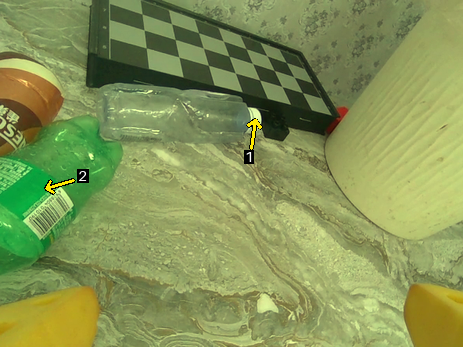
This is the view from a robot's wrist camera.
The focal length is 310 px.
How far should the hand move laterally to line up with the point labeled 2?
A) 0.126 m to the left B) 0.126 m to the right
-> A)
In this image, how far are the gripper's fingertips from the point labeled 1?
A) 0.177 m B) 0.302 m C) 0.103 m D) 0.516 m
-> B)
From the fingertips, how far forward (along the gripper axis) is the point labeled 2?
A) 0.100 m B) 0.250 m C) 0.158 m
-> A)
